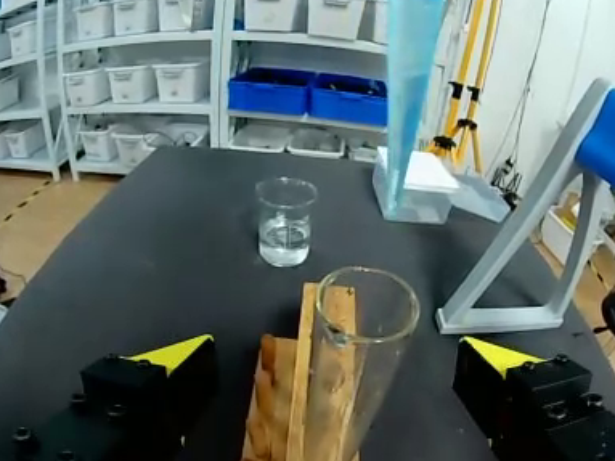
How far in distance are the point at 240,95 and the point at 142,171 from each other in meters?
1.222

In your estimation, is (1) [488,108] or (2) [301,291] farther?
(1) [488,108]

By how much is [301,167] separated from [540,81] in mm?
2348

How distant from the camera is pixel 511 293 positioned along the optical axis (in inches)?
14.30

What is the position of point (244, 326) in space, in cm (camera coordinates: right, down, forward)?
(-6.0, 9.0, 30.7)

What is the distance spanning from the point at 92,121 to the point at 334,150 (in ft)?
6.036

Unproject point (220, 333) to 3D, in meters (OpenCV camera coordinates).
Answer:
(-0.082, 0.095, 0.298)

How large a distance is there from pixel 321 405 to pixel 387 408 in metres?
0.206

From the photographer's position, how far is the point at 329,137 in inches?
82.34

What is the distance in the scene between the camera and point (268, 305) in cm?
33.2

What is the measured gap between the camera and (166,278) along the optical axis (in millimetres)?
348

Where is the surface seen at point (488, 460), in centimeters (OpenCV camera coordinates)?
(13.8, 18.6, 19.5)

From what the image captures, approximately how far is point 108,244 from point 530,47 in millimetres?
2610

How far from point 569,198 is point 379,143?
1.340m

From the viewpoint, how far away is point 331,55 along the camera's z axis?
78.35 inches

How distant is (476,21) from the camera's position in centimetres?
119.1

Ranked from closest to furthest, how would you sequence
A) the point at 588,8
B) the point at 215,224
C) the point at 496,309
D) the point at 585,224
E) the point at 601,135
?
the point at 601,135 → the point at 585,224 → the point at 496,309 → the point at 215,224 → the point at 588,8

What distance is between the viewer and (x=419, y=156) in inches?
20.67

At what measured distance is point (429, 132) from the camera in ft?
5.645

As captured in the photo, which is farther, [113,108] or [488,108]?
[488,108]

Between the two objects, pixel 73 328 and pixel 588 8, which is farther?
pixel 588 8

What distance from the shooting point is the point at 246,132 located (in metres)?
2.022

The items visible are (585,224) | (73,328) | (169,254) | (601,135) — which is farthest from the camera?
(169,254)
